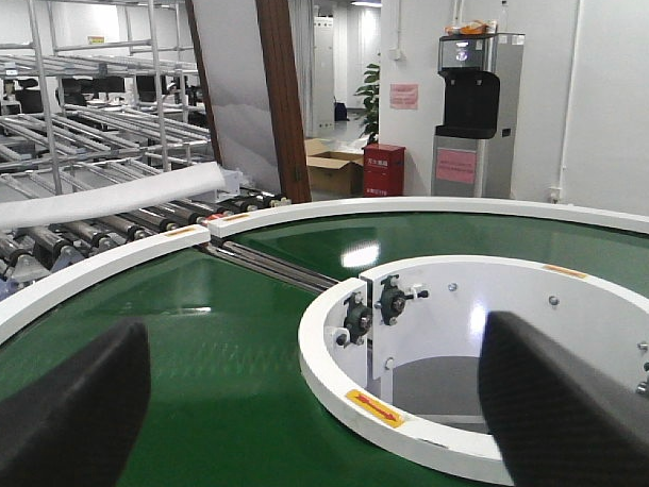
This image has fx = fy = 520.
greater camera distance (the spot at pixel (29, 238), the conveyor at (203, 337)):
The spot at pixel (29, 238)
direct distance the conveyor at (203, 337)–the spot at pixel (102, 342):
0.82 m
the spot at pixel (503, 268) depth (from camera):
1.10 m
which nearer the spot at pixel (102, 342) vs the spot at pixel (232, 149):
The spot at pixel (102, 342)
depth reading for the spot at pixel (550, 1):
3.27 m
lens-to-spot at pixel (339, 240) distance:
1.37 m
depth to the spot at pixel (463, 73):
3.37 m
